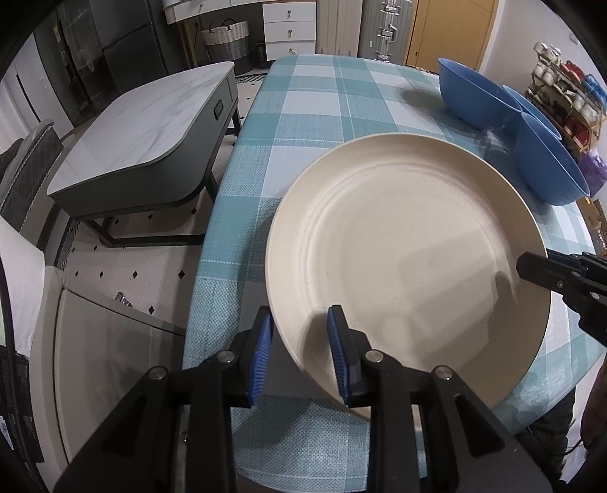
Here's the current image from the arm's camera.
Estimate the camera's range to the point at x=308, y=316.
The camera is 4.7 inches from the point at x=308, y=316.
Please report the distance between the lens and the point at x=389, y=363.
I'd say 2.7 inches.
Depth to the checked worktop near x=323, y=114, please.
Approximately 9.8 inches.
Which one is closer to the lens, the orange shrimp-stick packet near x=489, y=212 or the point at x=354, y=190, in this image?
I'd need a view that shows the orange shrimp-stick packet, and this one doesn't.
